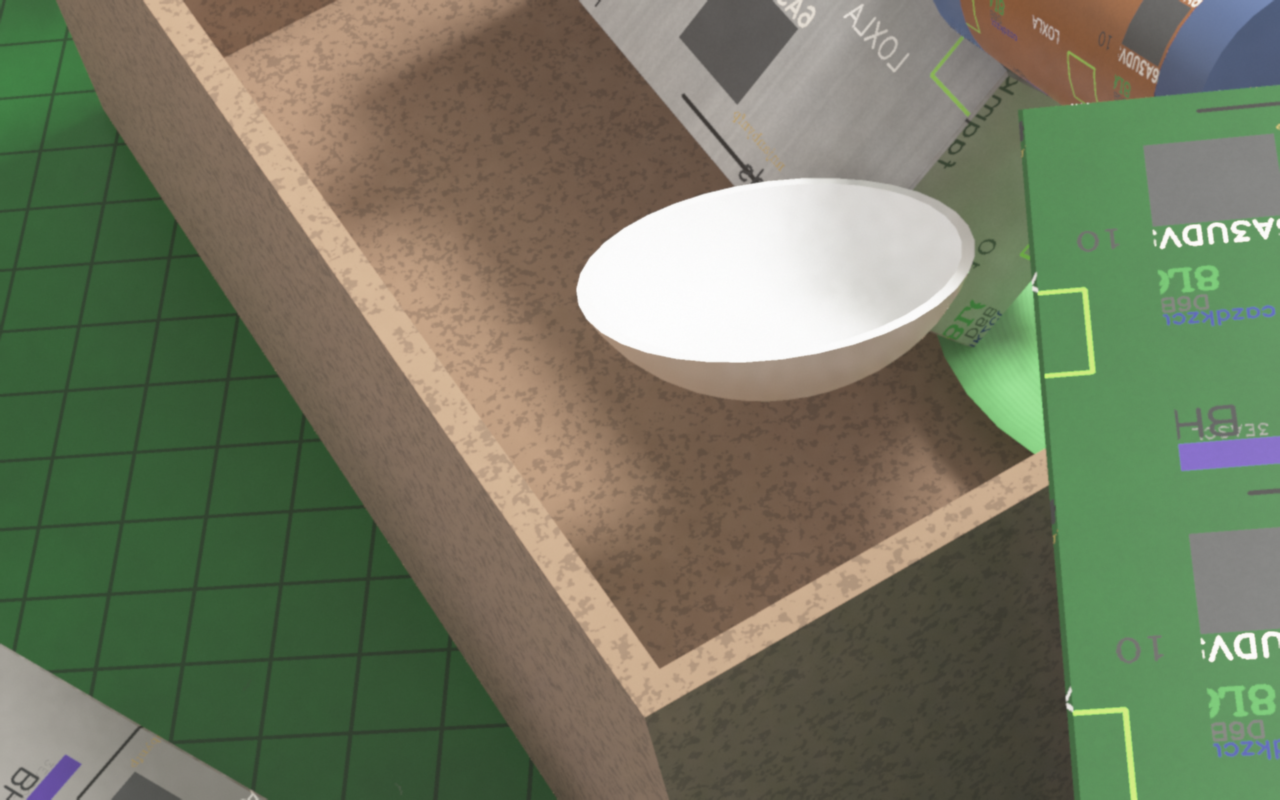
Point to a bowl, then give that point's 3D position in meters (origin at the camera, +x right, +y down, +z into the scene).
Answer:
(778,285), at (0.034, -0.028, 0.724)

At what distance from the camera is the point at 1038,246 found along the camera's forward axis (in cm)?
45.9

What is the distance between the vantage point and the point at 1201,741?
15.76 inches

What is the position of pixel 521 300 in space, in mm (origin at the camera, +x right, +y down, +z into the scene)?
(-34, -28, 837)

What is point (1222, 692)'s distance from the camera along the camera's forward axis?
40.4cm

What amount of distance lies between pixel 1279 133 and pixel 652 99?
427mm

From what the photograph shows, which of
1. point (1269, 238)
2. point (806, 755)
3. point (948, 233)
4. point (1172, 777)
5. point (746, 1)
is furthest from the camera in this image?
point (746, 1)

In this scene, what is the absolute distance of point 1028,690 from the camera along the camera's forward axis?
61.3cm

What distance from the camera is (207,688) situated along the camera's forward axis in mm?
775

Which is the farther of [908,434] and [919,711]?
[908,434]

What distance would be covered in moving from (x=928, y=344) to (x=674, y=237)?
0.109 m

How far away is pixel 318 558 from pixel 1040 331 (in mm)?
381

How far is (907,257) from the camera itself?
27.97 inches

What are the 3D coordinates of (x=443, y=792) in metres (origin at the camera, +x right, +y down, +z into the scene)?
(-0.050, 0.099, 0.743)

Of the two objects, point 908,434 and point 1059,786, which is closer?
point 1059,786

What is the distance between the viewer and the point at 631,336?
696 mm

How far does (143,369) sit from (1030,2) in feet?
1.017

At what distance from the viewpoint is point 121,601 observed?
797mm
